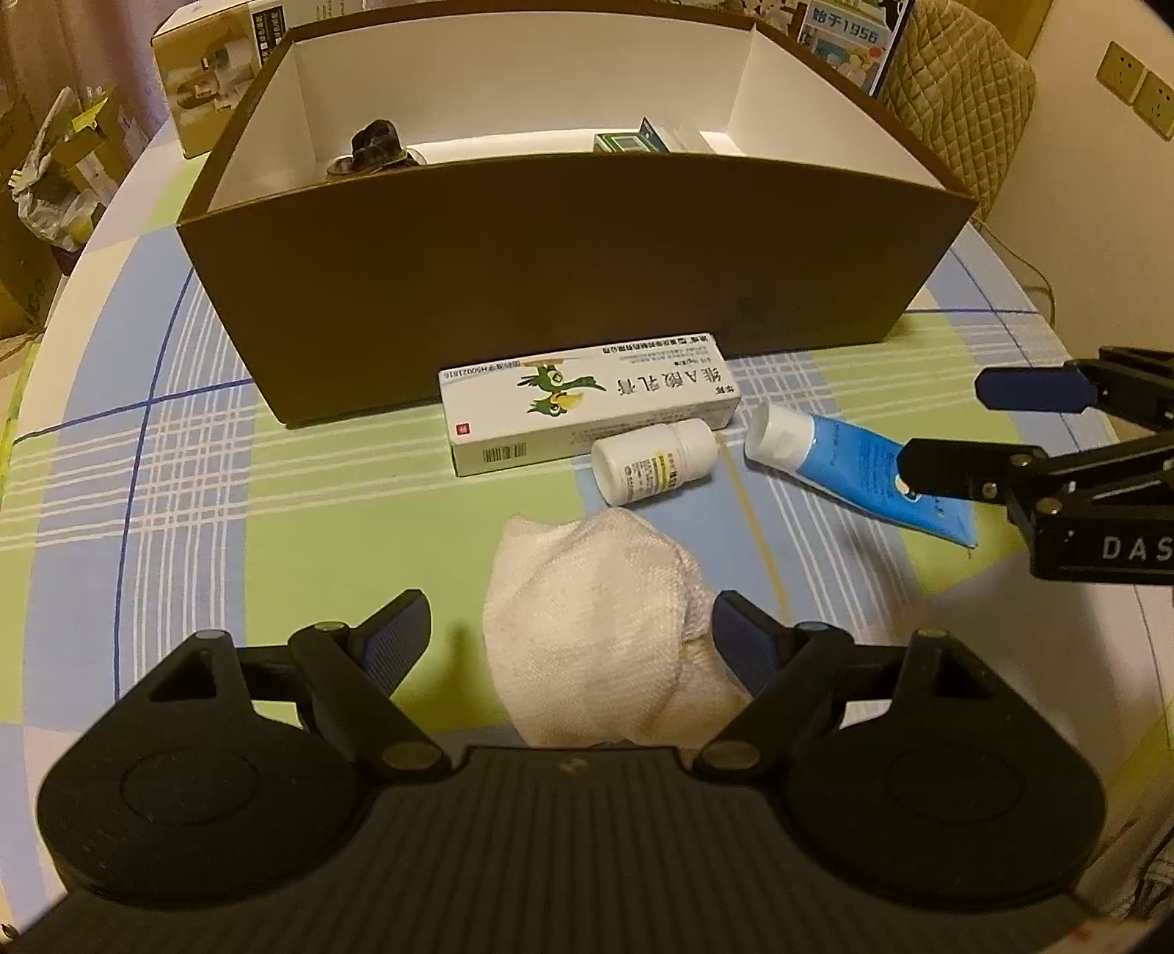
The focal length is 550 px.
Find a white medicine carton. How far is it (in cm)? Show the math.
Position in the image: (588, 400)
Opposite edges: (446, 424), (731, 375)
Size in the image = √((731 − 446)² + (424 − 375)²) = 289 px
True size ≈ 12.5 cm
Depth = focal length × true size ÷ size in the image = 550 × 12.5 ÷ 289 = 23.8 cm
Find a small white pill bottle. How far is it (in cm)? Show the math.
Position in the image: (652, 461)
Opposite edges: (647, 426), (666, 493)
Size in the image = √((666 − 647)² + (493 − 426)²) = 70 px
True size ≈ 2.8 cm
Depth = focal length × true size ÷ size in the image = 550 × 2.8 ÷ 70 = 22.0 cm
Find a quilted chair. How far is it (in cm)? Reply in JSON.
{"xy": [961, 81], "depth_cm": 50.3}
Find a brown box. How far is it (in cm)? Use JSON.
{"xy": [558, 271], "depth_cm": 19.4}
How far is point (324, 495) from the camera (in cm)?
21.8
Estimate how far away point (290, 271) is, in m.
0.158
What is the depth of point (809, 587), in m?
0.216
